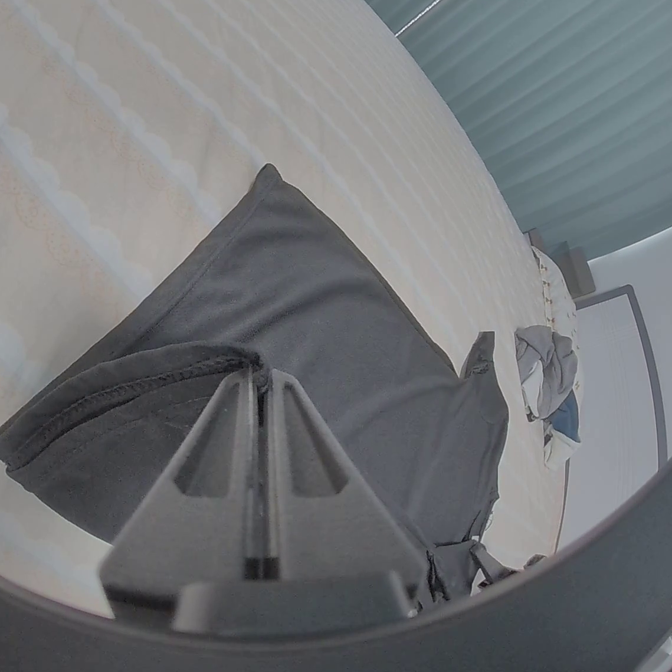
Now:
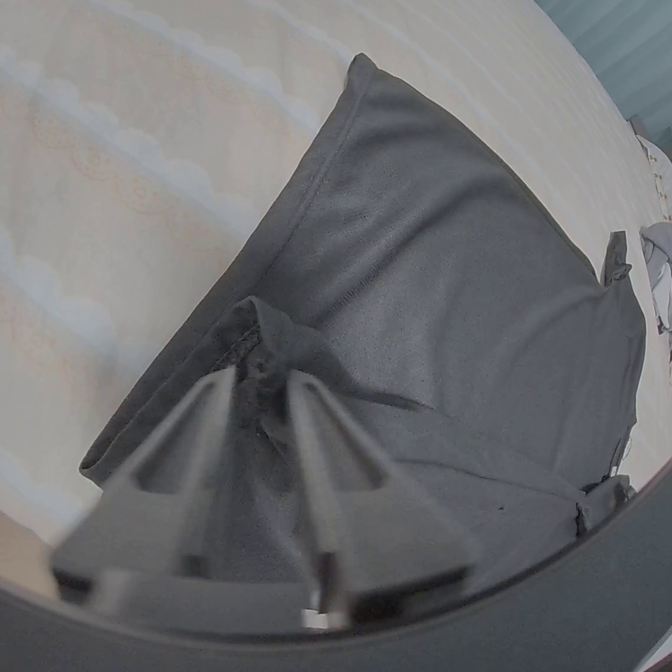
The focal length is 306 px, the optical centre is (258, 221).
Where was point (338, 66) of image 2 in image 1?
[249, 171]
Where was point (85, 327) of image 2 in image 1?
[1, 347]
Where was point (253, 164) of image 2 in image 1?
[159, 242]
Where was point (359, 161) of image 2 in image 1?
[244, 254]
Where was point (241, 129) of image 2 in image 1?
[156, 212]
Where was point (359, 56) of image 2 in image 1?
[267, 166]
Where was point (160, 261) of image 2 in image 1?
[69, 306]
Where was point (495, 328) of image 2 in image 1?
[341, 403]
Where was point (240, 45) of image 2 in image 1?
[174, 137]
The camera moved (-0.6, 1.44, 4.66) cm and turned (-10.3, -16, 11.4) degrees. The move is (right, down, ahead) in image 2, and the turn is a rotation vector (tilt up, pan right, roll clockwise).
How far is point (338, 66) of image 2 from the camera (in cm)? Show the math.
Same point in image 1: (249, 171)
Lens distortion: too large to triangulate
Depth ≈ 20.0 cm
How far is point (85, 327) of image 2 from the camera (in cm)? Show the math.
Same point in image 1: (1, 347)
Lens distortion: too large to triangulate
Depth ≈ 11.2 cm
